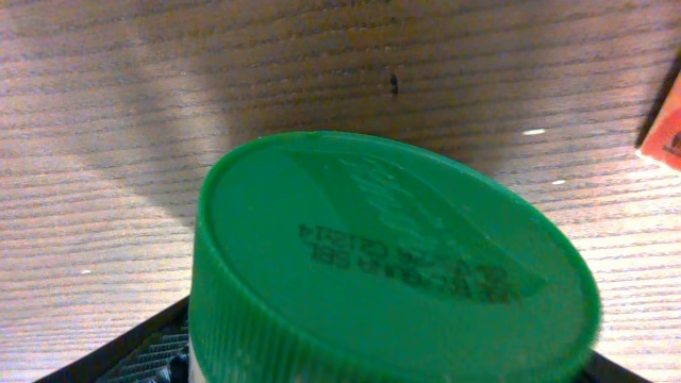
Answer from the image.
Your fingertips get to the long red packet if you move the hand 8 cm to the right, 5 cm up and 1 cm forward.
